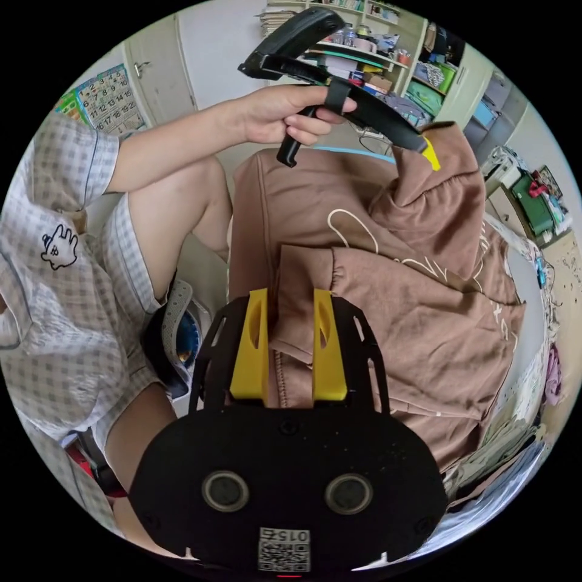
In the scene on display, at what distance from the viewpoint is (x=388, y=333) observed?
0.195 metres

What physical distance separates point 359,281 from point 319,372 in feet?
0.543

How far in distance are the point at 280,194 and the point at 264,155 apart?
0.111 metres

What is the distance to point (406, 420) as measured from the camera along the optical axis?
17.0 centimetres

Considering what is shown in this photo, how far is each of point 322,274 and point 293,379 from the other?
0.393 feet

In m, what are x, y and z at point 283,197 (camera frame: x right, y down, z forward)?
(-0.007, -0.143, 0.229)

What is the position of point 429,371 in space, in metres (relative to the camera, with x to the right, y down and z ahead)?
(0.210, 0.113, 0.187)

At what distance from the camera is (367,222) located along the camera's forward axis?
0.235 meters

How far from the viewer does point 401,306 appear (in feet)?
0.670

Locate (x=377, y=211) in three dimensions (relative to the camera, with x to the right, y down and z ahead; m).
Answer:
(0.130, -0.120, 0.214)

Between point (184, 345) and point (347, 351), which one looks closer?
point (347, 351)

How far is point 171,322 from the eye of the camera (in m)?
0.416

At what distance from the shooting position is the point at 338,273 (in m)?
0.201

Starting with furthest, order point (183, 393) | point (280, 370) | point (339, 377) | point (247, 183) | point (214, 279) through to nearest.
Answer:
point (214, 279) → point (183, 393) → point (247, 183) → point (280, 370) → point (339, 377)

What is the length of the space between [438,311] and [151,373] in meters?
0.583

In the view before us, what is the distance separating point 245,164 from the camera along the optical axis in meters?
0.258

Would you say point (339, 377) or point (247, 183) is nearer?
point (339, 377)

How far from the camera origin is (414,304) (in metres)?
0.207

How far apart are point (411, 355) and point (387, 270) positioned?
0.123 m

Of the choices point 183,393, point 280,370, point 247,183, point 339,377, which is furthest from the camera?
point 183,393

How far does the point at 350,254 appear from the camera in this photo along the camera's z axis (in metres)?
0.209

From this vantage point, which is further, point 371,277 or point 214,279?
point 214,279
